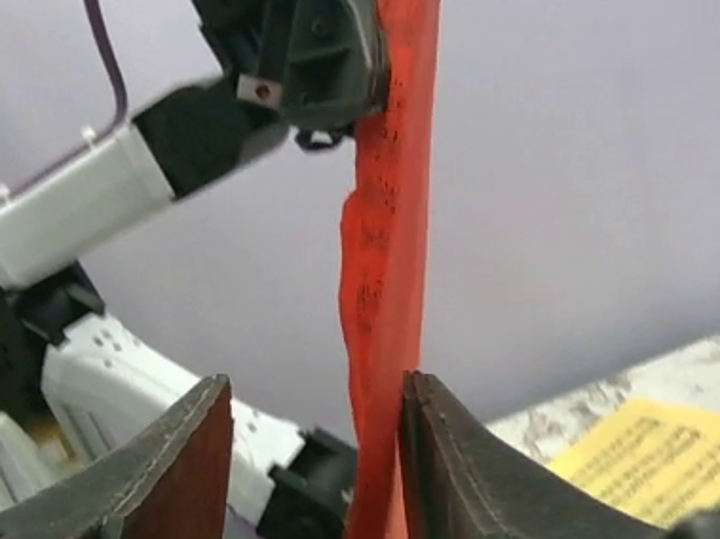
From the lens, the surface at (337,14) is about 29.4 cm away.
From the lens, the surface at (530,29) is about 75.3 cm away.
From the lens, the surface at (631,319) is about 82.3 cm away.
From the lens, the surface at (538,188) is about 78.9 cm away.
